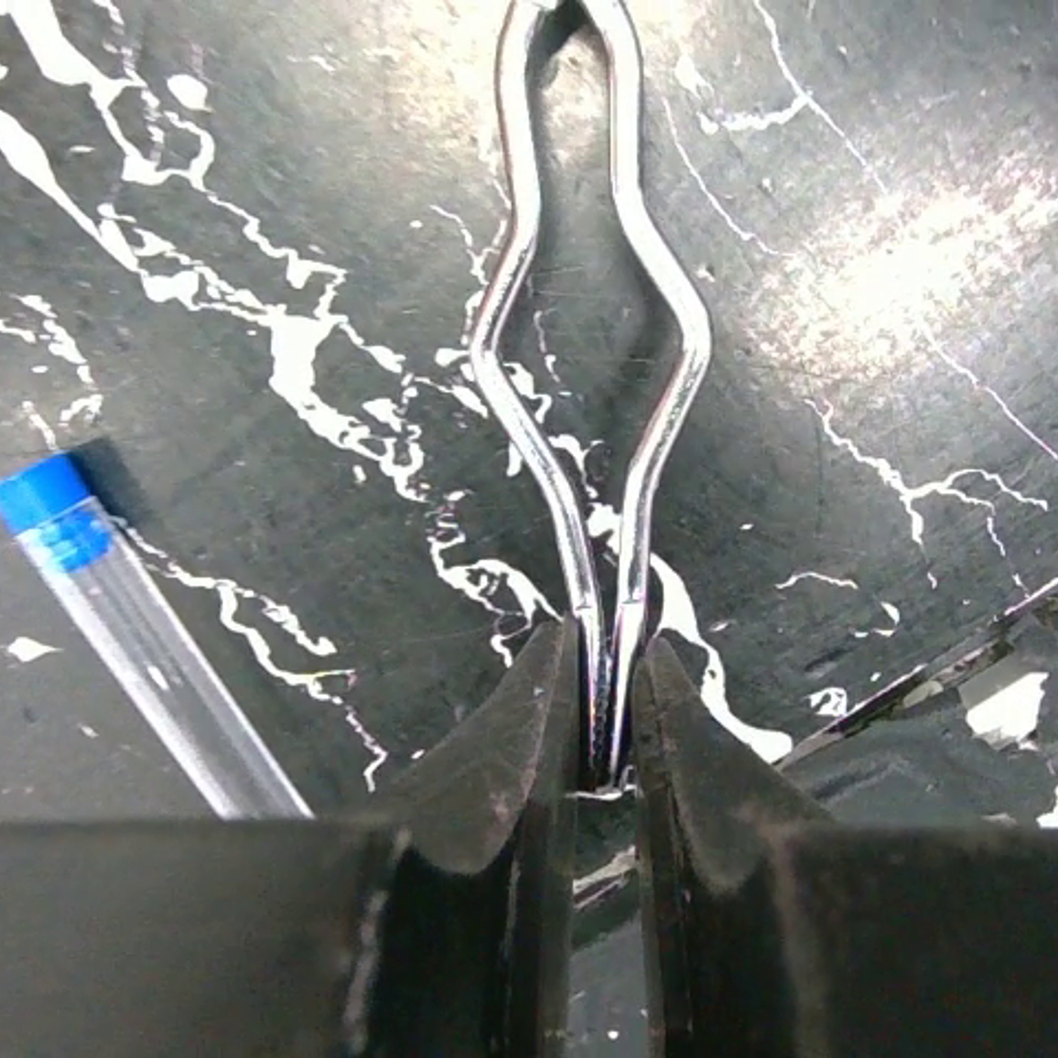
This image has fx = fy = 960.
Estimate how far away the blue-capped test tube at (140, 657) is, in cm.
15.2
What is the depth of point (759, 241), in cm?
14.6
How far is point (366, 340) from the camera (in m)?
0.150
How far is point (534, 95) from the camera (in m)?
0.139
